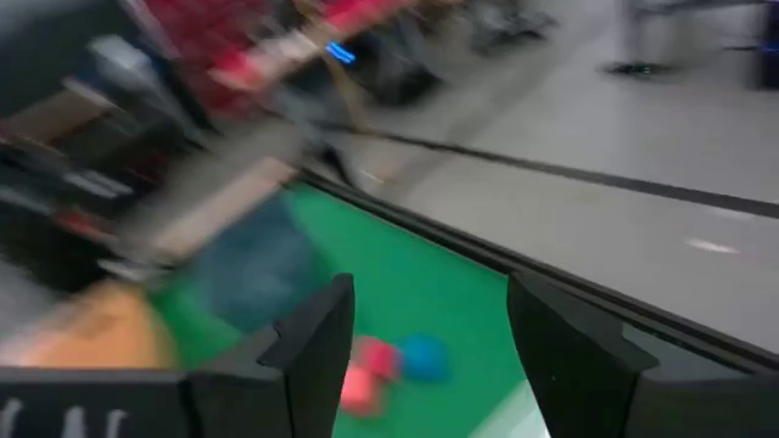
forward distance from the jaw tips along the gripper's axis to the blue block ... 0.20m
